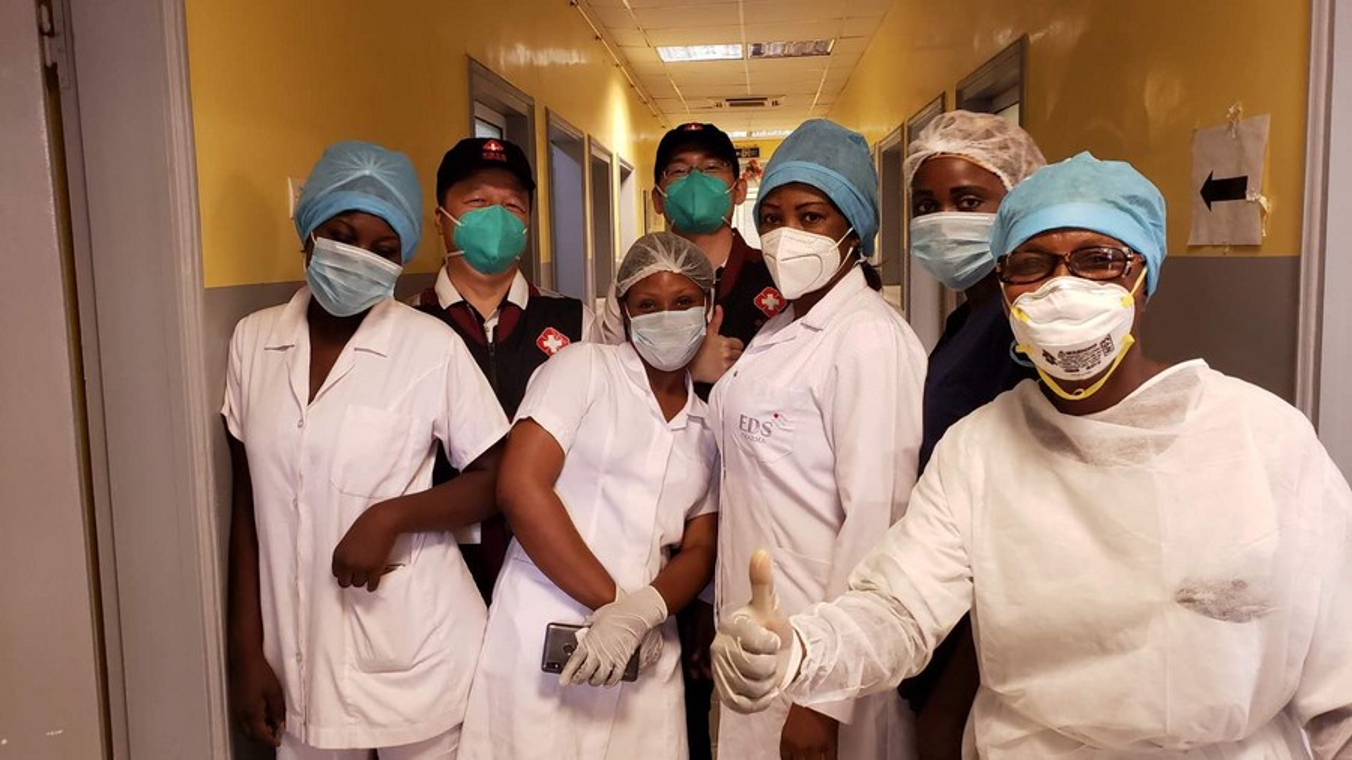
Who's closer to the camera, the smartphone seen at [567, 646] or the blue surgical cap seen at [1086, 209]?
The blue surgical cap.
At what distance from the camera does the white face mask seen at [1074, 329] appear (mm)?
1215 mm.
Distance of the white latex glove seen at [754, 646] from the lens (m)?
1.169 m.
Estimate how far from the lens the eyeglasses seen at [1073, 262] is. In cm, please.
124.9 cm.
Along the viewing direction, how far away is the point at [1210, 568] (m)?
1.192 m.
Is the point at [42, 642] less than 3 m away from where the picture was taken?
Yes.
